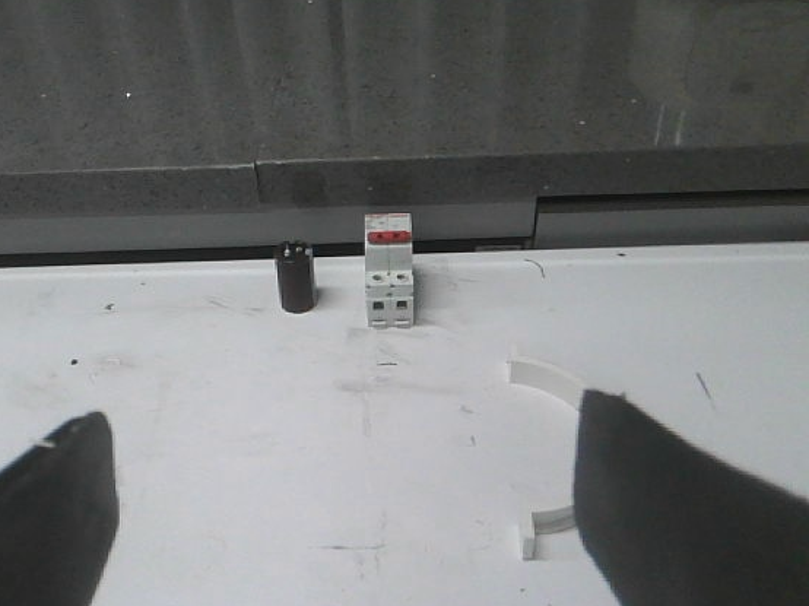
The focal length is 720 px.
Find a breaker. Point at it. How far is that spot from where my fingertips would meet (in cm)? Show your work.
Where the fingertips would meet: at (355, 463), depth: about 11.7 cm
Breaker: at (389, 232), depth: about 52.0 cm
Ahead = object depth - fingertip depth = 52.0 - 11.7 = 40.3 cm
Right of the fingertips: about 3.5 cm
Down from the fingertips: about -5.6 cm
Total distance = sqrt(ahead^2 + right^2 + down^2) = sqrt(40.3^2 + 3.5^2 + (-5.6)^2) = 40.8 cm
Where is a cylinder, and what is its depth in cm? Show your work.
Position in the image: (294, 254)
Opposite edges: (293, 242), (297, 312)
Size in pixels = sqrt((297 - 293)^2 + (312 - 242)^2) = 70 px
Real size: about 5.7 cm
Distance from the camera = focal length * real size / size in pixels = 720 * 5.7 / 70 = 58.6 cm
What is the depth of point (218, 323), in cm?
56.3
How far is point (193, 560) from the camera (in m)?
0.401
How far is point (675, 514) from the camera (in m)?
0.088
